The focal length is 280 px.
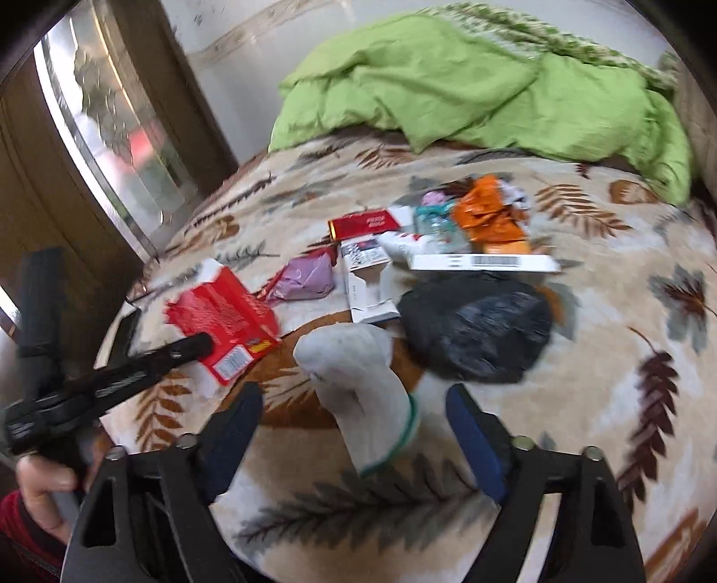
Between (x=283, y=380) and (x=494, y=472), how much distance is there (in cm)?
18.3

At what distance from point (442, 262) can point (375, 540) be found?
20.2 cm

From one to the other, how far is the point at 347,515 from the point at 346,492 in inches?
0.65

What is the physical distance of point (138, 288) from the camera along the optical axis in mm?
419

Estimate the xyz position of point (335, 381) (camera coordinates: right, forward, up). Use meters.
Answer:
(-0.011, 0.161, -0.043)

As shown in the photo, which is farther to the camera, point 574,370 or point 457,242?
point 457,242

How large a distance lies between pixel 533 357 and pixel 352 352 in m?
0.128

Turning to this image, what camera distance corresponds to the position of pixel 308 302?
27.1cm

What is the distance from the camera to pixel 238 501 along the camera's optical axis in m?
0.161

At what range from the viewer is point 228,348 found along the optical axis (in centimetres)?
20.0

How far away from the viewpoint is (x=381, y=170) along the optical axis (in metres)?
0.423

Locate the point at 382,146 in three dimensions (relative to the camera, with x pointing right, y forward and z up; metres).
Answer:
(0.059, 0.487, 0.331)

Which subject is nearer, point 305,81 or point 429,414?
point 429,414

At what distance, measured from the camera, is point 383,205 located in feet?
1.150

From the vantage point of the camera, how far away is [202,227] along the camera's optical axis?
1.613ft

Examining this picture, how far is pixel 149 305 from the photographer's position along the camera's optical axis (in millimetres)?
361

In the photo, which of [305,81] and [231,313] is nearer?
[231,313]

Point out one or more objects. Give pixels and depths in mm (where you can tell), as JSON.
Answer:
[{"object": "white box", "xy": [368, 282], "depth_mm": 226}, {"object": "orange wrapper", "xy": [488, 215], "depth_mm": 210}, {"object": "red box", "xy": [363, 224], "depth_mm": 276}, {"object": "barcode strip", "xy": [484, 263], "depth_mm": 183}, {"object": "purple wrapper", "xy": [304, 280], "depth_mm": 242}, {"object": "green cuff", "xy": [412, 421]}]
